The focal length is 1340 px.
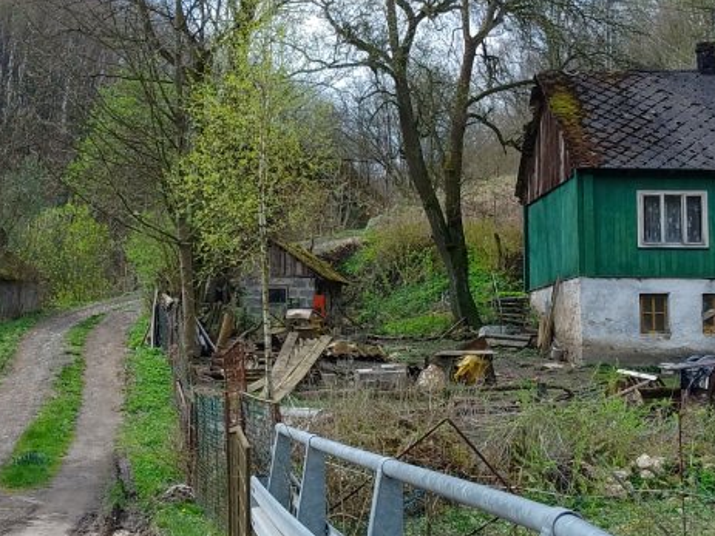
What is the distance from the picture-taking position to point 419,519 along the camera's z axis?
9019 mm

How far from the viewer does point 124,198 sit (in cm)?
3264

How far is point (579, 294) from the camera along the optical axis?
33987 millimetres

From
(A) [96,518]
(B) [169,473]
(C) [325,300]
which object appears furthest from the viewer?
(C) [325,300]

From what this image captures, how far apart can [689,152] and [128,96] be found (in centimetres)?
1431

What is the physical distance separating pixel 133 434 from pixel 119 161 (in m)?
7.80

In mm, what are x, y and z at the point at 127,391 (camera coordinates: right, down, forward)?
(-5913, 3167, 34305)

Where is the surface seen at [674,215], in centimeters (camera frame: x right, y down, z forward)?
(799, -135, 3459)

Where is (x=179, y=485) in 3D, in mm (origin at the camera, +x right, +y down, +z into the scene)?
(-2554, 3116, 19275)

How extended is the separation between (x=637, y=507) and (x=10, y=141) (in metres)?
23.6

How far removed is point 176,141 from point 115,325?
64.6 feet

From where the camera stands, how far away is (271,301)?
43916 millimetres

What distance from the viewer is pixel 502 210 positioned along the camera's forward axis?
4845 centimetres

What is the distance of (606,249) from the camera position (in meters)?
34.0

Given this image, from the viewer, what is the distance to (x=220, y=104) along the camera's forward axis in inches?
1035

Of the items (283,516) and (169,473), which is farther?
(169,473)

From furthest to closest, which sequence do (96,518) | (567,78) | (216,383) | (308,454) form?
(567,78), (216,383), (96,518), (308,454)

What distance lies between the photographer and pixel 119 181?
3388 centimetres

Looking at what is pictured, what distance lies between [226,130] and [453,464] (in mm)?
15338

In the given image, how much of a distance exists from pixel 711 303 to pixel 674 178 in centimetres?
327

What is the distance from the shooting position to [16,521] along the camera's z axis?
16.8 m

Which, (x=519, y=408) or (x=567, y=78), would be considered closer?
(x=519, y=408)

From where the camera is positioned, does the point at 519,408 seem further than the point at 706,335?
No
